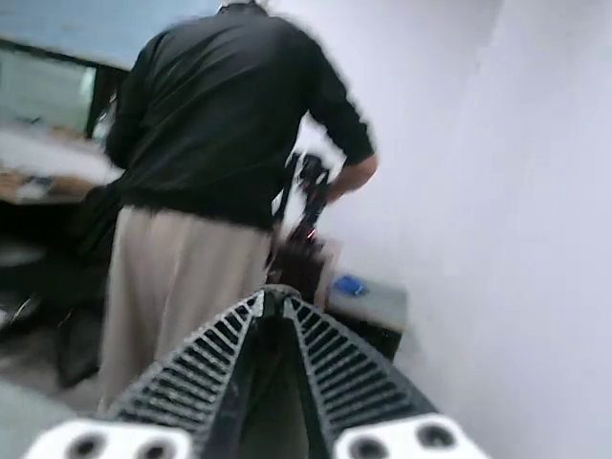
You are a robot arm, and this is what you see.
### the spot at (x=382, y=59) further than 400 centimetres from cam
No.

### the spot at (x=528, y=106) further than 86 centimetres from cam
Yes.

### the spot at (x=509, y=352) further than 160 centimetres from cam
No.

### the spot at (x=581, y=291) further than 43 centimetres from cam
Yes.

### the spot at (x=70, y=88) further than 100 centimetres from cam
Yes.

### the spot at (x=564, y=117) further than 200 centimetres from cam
No.

